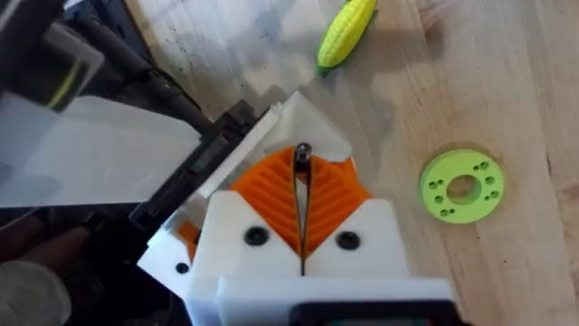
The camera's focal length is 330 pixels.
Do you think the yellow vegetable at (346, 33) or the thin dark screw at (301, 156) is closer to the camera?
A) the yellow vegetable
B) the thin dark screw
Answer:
B)
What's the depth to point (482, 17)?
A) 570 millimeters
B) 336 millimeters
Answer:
B)
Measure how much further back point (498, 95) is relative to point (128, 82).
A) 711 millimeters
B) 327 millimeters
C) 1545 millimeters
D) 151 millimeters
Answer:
D)
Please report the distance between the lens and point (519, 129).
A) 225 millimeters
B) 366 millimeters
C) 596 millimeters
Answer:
B)
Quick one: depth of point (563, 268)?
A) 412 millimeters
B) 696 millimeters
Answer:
A)
